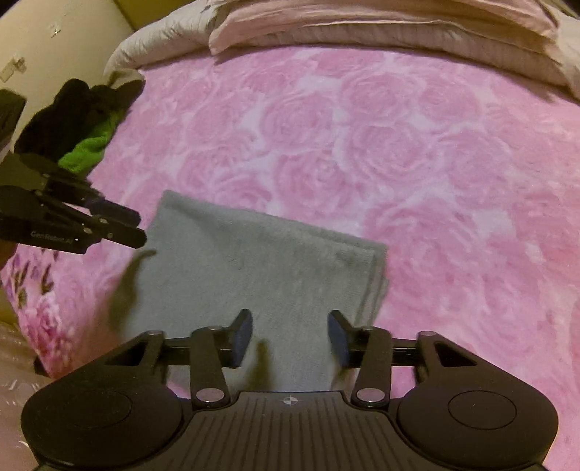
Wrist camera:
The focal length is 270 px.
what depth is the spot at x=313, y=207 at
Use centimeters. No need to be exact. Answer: Close to 27 centimeters.
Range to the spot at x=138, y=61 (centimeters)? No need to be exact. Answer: It's about 62 centimeters away.
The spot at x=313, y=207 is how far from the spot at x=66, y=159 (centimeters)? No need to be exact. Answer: About 55 centimeters, straight-line.
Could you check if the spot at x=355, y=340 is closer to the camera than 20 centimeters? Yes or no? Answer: yes
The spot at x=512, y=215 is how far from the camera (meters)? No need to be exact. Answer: The spot at x=512, y=215 sits about 0.22 meters away.
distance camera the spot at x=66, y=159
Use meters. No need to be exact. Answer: I'd say 0.43 meters.
